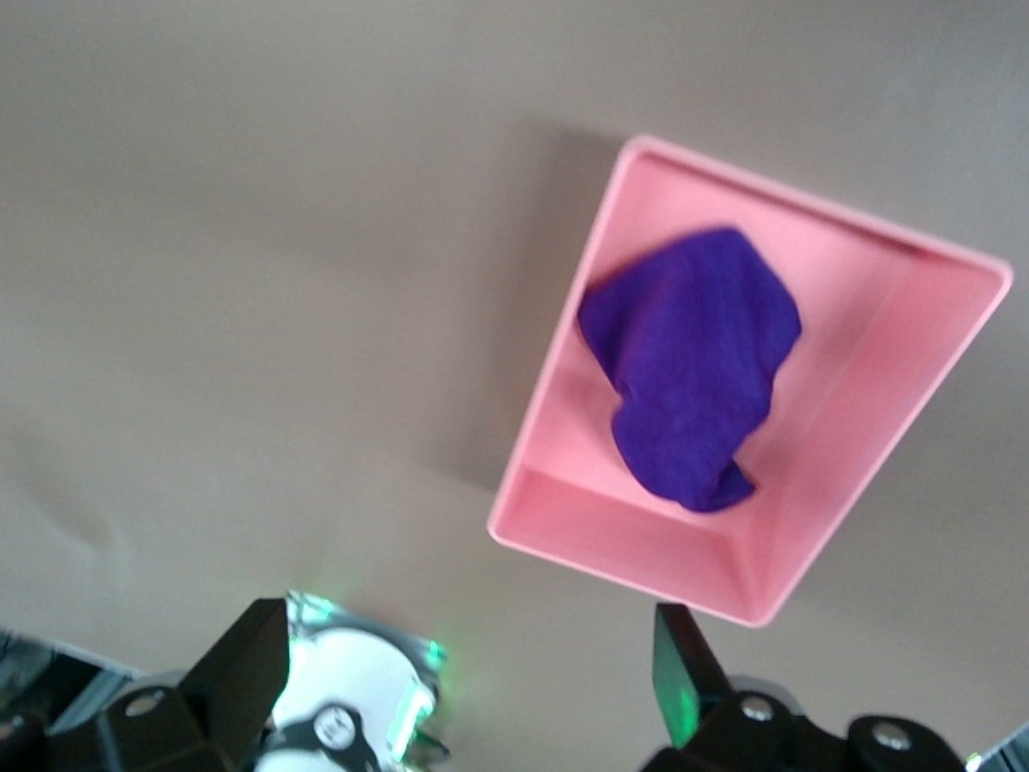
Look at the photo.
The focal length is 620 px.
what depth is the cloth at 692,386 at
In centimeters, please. about 49 cm
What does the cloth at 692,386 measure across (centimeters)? about 14 cm
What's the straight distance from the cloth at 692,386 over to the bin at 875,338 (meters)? about 0.14 m
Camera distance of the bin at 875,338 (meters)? about 0.47 m
